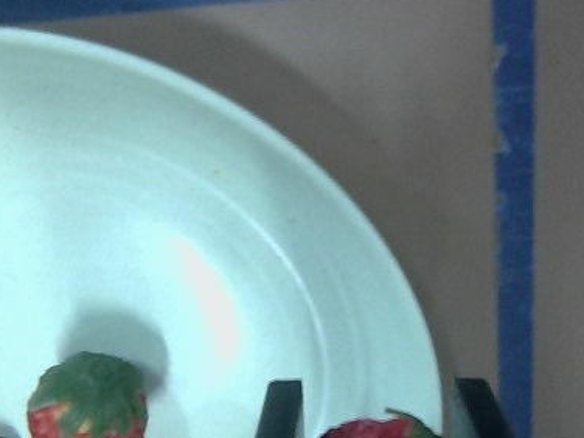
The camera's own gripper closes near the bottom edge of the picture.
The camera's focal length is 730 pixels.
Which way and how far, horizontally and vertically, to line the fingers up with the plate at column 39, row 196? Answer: left 9.1 cm, up 4.4 cm
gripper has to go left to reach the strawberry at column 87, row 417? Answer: yes
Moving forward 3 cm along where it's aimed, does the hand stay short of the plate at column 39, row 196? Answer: yes
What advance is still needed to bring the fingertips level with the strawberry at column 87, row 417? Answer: 3.6 cm
